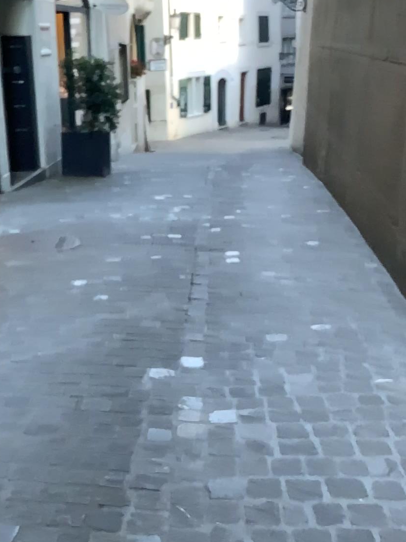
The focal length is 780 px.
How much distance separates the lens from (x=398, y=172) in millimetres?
4335

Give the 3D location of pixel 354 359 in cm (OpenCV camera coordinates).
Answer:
(63, 37, 333)

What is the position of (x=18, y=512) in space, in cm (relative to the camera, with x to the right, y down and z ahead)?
(-52, 68, 218)

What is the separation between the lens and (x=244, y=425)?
277 centimetres

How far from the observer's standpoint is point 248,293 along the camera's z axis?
14.2 feet

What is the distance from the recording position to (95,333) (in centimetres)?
369

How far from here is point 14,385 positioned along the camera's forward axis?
3067mm

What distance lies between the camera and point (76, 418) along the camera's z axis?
2804 millimetres

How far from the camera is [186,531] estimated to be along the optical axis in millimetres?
2141

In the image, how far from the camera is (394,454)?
2.52 meters

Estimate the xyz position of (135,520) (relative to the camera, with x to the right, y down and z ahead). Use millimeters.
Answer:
(-190, 697, 2188)

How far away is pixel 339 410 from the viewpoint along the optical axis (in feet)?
9.35
